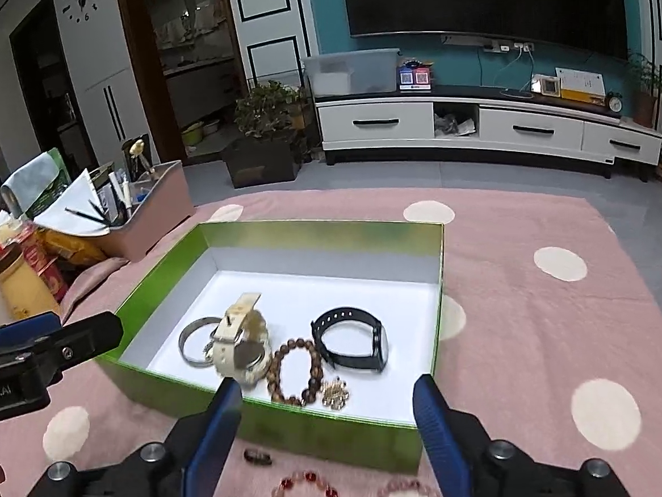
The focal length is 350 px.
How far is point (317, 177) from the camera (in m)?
1.77
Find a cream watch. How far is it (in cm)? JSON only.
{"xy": [231, 348], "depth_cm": 25.6}
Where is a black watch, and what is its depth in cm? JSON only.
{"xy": [377, 361], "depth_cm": 27.0}
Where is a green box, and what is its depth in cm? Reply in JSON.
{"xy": [310, 264], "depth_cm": 38.0}
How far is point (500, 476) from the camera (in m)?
0.07
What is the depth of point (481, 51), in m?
1.47
